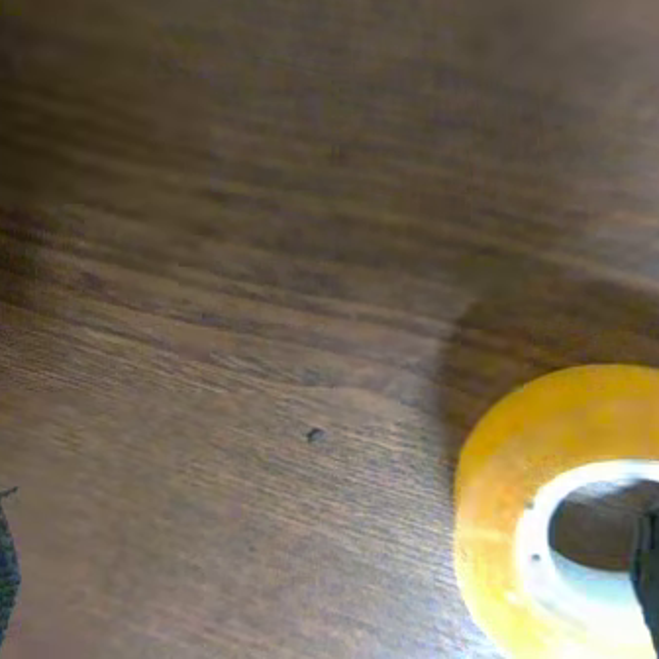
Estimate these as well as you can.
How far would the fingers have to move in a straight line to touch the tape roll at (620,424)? Close to 4.9 centimetres.
